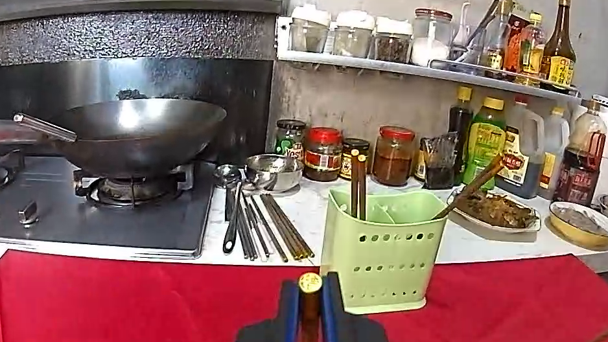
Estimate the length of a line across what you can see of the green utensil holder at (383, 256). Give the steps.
Real span ≈ 15.0 cm
Edge pixels: (382, 311), (383, 194)
Span in pixels = √((383 - 382)² + (311 - 194)²) = 117 px
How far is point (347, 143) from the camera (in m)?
0.93
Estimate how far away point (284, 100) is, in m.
0.91
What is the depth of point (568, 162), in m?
0.86
